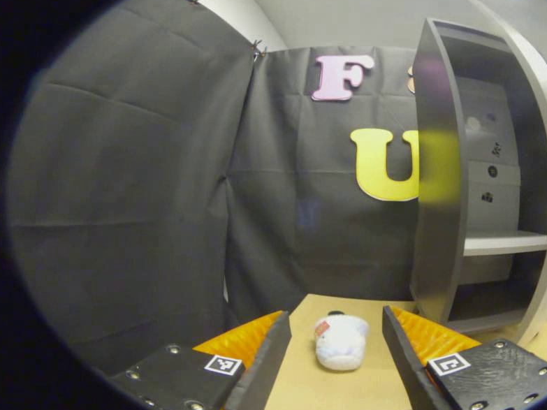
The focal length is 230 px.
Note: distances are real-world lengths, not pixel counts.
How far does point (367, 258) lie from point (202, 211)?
0.684 metres

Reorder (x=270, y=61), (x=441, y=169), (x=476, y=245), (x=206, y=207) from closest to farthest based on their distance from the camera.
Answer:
(x=476, y=245)
(x=441, y=169)
(x=206, y=207)
(x=270, y=61)

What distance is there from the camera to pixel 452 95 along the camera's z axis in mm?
271

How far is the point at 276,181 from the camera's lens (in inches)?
36.36

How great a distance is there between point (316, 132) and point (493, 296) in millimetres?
962

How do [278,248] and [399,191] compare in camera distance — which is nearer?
[399,191]

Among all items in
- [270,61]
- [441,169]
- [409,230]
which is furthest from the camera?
[270,61]

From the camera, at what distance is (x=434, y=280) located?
368 millimetres

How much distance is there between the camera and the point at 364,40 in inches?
73.33

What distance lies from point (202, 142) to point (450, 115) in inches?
33.77

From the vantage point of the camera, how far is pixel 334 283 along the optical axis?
2.771 ft

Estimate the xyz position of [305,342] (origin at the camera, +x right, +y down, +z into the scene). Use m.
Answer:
(0.060, 0.449, 0.526)

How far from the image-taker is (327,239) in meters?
0.848

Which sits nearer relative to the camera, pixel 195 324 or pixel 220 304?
pixel 195 324

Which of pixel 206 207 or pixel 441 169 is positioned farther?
pixel 206 207

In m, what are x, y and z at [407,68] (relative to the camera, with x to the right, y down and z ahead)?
(0.604, -0.789, 0.758)

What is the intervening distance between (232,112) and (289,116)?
0.915 ft

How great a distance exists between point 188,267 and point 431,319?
804 millimetres

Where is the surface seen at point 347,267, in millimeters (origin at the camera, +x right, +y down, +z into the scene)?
(282, 288, 817)

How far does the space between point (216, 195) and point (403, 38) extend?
2764 mm

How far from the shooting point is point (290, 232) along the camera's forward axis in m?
0.909

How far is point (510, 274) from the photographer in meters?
0.387

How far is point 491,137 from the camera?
1.450 ft
